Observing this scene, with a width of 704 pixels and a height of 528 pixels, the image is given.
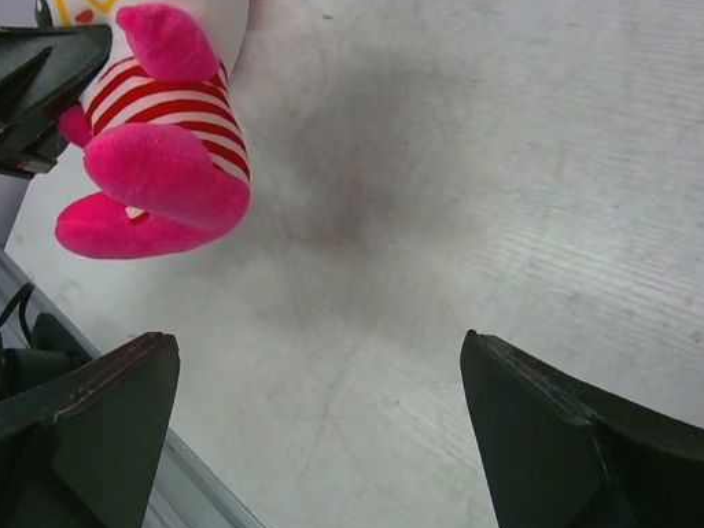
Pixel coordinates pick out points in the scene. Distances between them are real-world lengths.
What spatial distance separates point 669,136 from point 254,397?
11.47 inches

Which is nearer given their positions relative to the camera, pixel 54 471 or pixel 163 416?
pixel 54 471

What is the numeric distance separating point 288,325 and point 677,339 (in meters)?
0.23

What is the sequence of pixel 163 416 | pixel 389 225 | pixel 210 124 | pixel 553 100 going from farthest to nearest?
pixel 389 225 → pixel 553 100 → pixel 210 124 → pixel 163 416

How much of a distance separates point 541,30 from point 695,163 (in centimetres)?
11.5

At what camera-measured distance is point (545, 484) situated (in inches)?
3.89

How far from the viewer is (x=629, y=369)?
0.26 meters

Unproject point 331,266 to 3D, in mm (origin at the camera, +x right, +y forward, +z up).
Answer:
(-14, 363, -2)

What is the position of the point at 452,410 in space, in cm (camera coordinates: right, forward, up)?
(5.4, 29.7, -8.0)

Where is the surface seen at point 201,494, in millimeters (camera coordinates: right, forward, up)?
(-111, 386, -169)

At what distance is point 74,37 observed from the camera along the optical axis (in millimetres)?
262

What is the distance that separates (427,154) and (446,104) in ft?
0.11

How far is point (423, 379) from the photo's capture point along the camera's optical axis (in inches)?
12.22

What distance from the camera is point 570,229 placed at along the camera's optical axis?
0.28m

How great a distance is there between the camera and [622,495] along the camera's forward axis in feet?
0.24

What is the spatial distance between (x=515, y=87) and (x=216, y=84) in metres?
0.17

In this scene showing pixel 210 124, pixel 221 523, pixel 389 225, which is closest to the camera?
pixel 210 124

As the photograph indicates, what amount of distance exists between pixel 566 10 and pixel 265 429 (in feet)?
1.04

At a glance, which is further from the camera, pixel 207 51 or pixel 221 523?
pixel 221 523

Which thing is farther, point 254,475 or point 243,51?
point 243,51

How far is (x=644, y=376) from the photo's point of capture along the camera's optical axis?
25.2 cm

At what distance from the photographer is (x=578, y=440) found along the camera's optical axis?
86 mm

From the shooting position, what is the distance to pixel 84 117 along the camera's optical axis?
10.60 inches
